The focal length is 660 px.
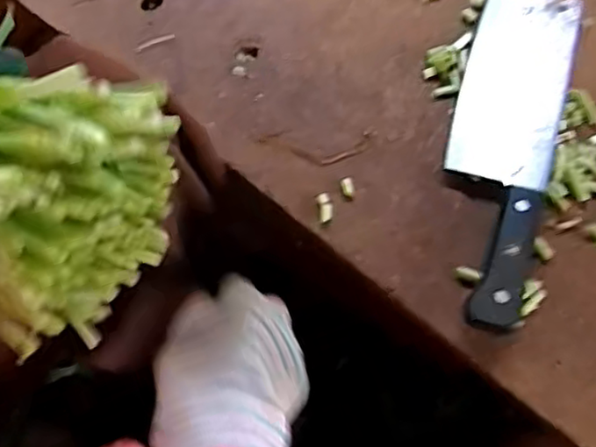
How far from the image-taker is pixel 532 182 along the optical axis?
0.442 meters

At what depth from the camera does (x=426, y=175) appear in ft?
1.496

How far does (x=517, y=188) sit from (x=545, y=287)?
6.6 cm

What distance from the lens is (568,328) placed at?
416 mm

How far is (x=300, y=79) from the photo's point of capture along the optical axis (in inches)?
19.42

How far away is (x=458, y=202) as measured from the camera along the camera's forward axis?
446 millimetres

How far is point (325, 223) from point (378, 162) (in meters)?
0.061

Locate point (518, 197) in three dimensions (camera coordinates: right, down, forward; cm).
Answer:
(14.3, -1.7, 42.9)

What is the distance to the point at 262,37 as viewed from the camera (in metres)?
0.513

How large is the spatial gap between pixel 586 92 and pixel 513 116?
57 millimetres

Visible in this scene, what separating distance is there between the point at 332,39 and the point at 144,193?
9.81 inches

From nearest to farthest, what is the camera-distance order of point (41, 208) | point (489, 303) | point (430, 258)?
1. point (41, 208)
2. point (489, 303)
3. point (430, 258)

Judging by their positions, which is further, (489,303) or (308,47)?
(308,47)

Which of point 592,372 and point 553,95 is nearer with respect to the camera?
point 592,372

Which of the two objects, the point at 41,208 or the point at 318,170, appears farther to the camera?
the point at 318,170

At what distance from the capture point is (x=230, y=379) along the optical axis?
336 mm

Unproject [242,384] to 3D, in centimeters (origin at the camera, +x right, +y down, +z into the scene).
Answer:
(-2.8, 8.2, 33.7)

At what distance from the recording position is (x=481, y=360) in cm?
40.6

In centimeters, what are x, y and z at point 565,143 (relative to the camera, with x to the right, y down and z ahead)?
(18.5, -5.5, 45.7)

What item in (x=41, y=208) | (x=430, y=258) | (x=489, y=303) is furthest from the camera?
(x=430, y=258)

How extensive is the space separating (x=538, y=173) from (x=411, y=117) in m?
0.096

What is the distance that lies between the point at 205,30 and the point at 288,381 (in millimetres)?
293

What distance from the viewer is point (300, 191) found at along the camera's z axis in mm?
454
